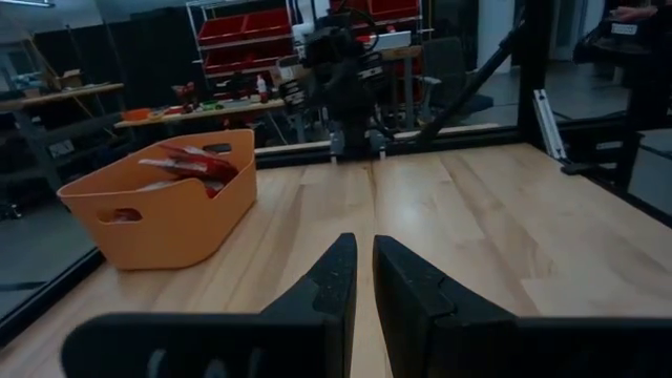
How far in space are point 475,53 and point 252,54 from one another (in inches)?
131.55

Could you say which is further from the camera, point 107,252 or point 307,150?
point 307,150

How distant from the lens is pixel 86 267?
0.470 m

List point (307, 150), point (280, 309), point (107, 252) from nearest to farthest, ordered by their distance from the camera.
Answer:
point (280, 309) < point (107, 252) < point (307, 150)

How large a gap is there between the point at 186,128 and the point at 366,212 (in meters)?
3.226

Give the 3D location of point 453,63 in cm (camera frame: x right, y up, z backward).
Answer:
(127.3, 142.2, -374.5)

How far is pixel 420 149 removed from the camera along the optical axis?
2.583 feet

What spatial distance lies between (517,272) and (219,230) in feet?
1.259

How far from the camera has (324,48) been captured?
561mm

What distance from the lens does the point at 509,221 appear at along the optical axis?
0.465m

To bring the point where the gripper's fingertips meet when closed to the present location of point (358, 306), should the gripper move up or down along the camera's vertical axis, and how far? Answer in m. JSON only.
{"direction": "down", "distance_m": 0.099}

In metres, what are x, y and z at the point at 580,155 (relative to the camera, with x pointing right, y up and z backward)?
(0.551, 0.082, -0.766)

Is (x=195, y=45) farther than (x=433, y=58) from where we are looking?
Yes

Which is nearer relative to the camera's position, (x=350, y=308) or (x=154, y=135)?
(x=350, y=308)

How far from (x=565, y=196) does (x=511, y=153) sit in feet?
0.724

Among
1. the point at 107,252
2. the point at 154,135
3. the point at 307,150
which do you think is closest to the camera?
the point at 107,252

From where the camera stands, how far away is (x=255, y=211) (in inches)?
23.67

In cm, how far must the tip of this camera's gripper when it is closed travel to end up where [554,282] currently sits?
32.3

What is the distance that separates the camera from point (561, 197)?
0.505 m

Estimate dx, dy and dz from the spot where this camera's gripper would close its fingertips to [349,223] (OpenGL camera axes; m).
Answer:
(0.007, -0.028, -0.409)

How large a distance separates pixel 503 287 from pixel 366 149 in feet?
1.584

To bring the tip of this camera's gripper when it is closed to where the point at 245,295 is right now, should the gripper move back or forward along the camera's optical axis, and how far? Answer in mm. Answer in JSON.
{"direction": "forward", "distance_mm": 281}

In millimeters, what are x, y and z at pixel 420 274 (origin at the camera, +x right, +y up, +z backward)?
(18, -18, -75)

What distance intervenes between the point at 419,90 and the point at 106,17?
13.524 feet

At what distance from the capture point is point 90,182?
46.9 centimetres

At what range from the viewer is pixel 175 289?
41.7 centimetres

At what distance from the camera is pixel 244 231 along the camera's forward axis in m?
0.537
